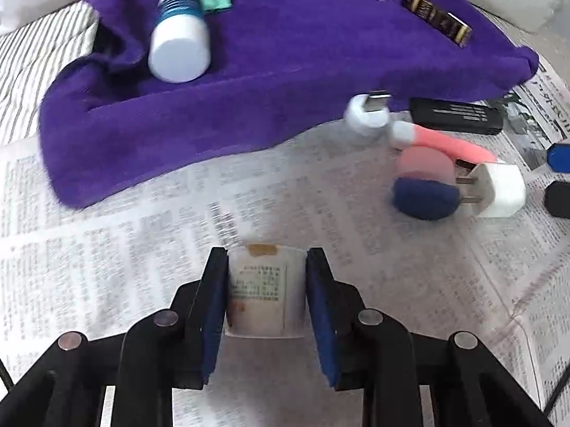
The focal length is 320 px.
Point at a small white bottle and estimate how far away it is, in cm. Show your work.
Pixel: (264, 296)
Endpoints: (228, 290), (305, 292)
Apparent size = √((305 − 228)² + (292 − 290)²) = 77 px
True size ≈ 2.5 cm
Distance from the camera = focal length × true size / apparent size = 320 × 2.5 / 77 = 10.4 cm
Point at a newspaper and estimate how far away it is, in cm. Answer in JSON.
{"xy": [73, 273], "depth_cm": 13.0}
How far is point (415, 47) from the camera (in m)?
0.23
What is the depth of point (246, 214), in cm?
15.3
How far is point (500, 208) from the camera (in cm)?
14.4
